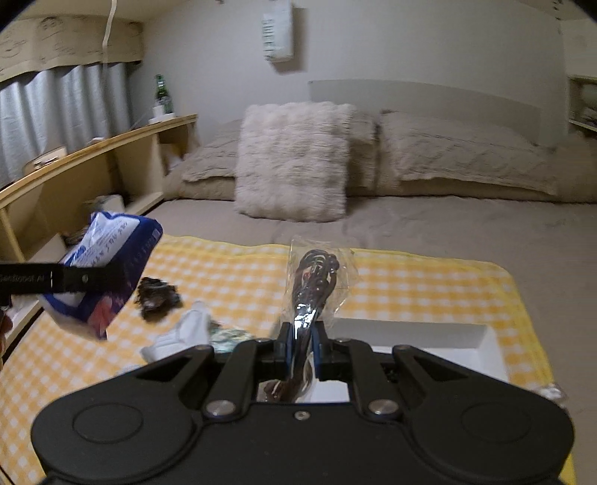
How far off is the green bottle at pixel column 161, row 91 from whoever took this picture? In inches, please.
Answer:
Around 40.5 in.
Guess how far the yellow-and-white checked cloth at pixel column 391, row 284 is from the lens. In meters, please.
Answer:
0.508 m, roughly.
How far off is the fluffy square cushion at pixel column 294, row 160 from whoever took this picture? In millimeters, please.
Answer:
Roughly 738 mm.
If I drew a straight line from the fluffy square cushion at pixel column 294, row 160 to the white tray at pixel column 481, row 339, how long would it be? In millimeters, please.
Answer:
Roughly 629 mm in a straight line.
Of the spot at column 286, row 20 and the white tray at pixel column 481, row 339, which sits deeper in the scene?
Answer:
The more distant is the spot at column 286, row 20.
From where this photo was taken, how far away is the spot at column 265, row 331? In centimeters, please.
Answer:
It's 44.3 cm away.
